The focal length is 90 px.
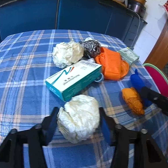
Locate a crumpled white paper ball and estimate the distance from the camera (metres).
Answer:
[80,117], 0.093 metres

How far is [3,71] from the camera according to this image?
0.463ft

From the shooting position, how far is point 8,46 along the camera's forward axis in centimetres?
20.6

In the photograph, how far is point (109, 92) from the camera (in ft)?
0.531

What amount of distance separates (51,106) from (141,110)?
0.145m

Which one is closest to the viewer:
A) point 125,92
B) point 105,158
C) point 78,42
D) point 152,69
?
point 105,158

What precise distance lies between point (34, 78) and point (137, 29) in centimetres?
133.9

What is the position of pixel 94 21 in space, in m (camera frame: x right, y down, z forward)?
(0.085, -0.492, 0.575)

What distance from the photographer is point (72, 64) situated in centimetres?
16.0

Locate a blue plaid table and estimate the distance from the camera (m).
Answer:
[9,76], 0.138 m

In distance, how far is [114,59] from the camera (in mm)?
182

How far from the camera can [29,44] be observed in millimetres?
220

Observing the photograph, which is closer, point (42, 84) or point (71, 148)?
point (71, 148)

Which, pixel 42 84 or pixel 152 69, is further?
pixel 152 69

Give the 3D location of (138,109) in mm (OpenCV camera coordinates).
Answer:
(90, 40, 120)

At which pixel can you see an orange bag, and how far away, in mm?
(111, 64), 171 mm

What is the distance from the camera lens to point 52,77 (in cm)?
13.2

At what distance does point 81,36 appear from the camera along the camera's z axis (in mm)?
301

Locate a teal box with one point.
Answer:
[74,80]

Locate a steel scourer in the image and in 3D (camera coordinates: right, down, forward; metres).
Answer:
(91, 48), at (0.016, -0.078, 0.182)

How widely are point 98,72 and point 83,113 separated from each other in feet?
0.258

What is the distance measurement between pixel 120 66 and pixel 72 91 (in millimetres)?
123
